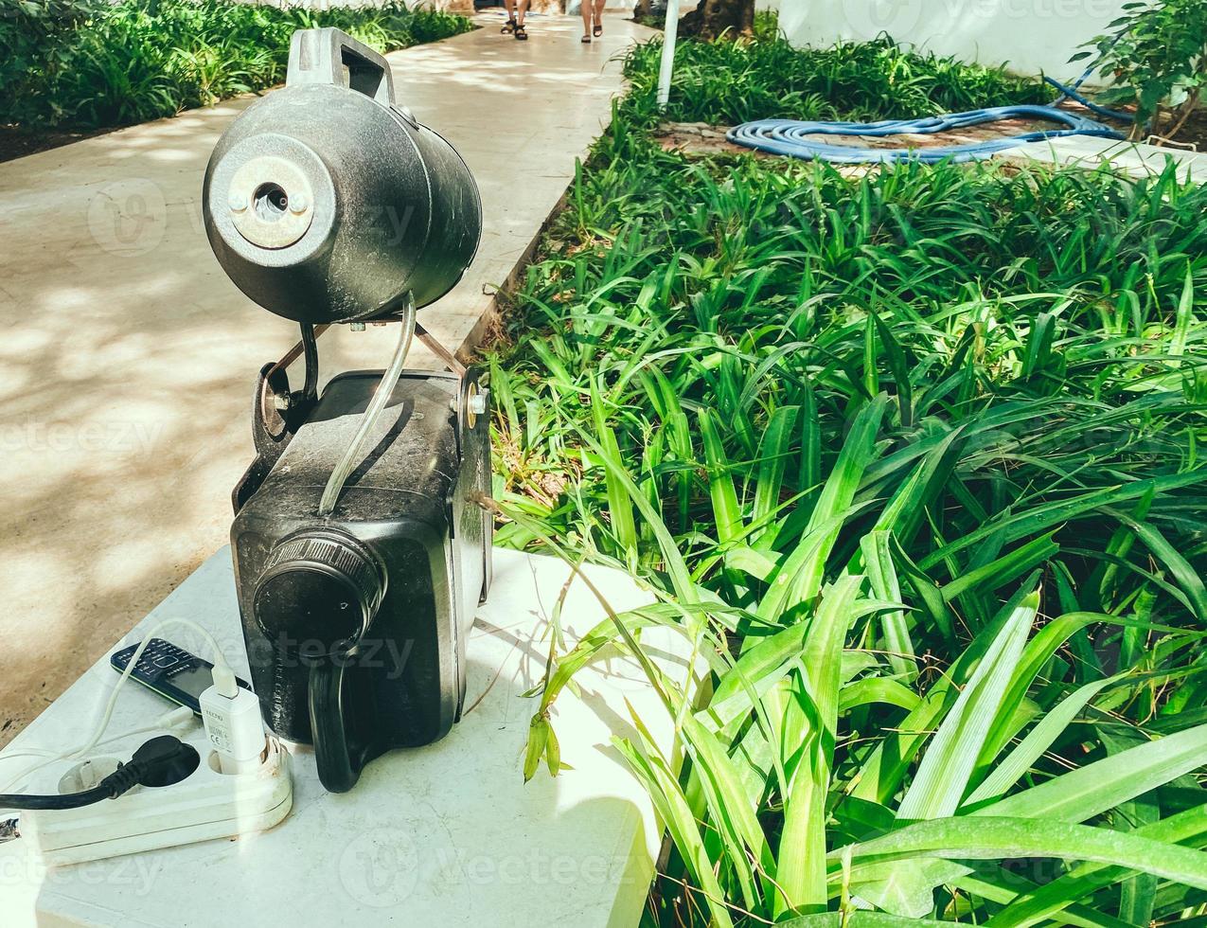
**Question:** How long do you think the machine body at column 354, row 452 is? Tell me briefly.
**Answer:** That's around 40.3 cm.

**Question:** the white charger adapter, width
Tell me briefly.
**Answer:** I'd say 3.0 cm.

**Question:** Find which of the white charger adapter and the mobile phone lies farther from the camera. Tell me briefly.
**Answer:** The mobile phone lies farther out.

